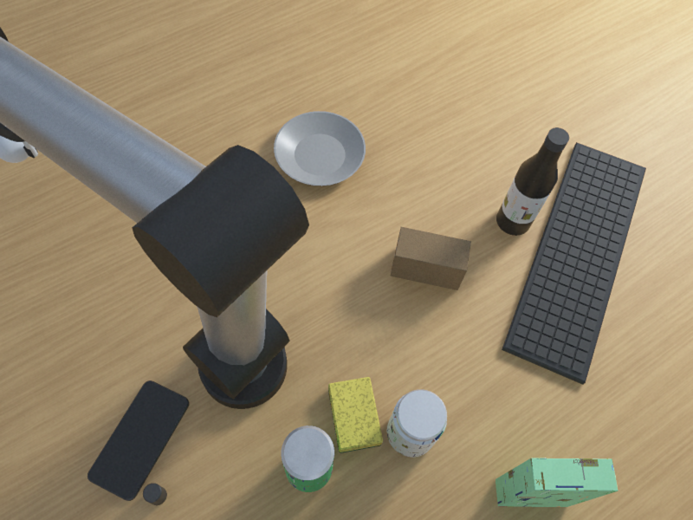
deeper of the can seen at (x=307, y=458) and the point at (x=165, y=38) = point at (x=165, y=38)
deeper of the point at (x=232, y=380) and the bottle seen at (x=532, y=185) = bottle seen at (x=532, y=185)
deeper of the point at (x=175, y=279) and the phone seen at (x=138, y=440) = phone seen at (x=138, y=440)
